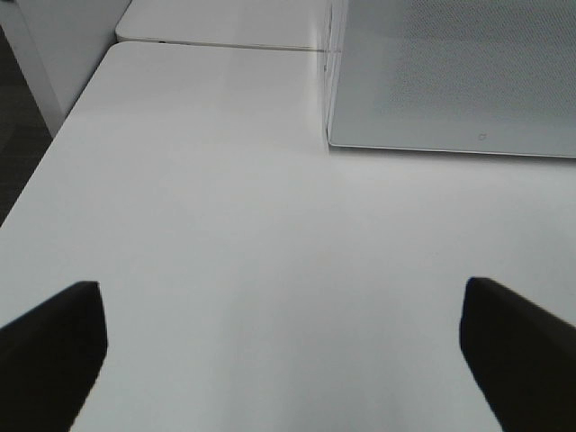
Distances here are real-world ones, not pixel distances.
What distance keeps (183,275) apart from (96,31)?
16.57 inches

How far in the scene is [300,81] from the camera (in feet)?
2.02

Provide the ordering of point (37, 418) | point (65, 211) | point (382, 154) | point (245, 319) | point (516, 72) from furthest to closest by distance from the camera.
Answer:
point (382, 154) → point (65, 211) → point (516, 72) → point (245, 319) → point (37, 418)

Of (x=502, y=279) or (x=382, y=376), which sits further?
(x=502, y=279)

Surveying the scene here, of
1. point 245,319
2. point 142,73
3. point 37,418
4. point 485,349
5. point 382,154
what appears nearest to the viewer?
point 37,418

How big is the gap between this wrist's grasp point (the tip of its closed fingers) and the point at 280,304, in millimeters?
276

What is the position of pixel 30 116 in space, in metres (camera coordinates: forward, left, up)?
(1.655, 0.945, 0.295)

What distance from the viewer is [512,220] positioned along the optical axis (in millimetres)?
453

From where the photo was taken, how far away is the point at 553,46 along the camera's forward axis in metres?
0.40

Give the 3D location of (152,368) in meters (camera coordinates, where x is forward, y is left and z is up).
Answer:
(0.352, 0.105, -0.135)

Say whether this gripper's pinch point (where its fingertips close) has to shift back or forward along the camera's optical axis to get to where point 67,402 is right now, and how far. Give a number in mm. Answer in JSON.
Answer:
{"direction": "back", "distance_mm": 20}

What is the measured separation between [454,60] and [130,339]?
0.38m

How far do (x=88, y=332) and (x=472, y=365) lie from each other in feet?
0.32

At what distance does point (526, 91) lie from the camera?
0.44 metres

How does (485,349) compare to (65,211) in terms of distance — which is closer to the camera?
(485,349)

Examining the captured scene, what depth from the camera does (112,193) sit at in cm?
47.6

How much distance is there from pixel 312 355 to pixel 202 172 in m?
0.24

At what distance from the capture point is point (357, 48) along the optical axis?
16.09 inches

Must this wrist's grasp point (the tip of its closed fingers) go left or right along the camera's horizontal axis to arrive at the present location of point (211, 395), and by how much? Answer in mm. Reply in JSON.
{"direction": "left", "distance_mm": 57}

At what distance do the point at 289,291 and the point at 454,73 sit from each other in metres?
0.26

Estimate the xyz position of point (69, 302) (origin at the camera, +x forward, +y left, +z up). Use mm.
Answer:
(102, 49, -24)

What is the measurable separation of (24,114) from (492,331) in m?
1.89

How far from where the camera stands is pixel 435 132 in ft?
1.58

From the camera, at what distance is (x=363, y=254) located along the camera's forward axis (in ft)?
1.40

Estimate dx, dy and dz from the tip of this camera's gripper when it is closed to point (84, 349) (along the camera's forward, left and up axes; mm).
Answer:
(-13, 49, -5)

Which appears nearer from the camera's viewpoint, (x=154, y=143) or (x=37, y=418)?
(x=37, y=418)

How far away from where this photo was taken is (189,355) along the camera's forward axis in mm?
359
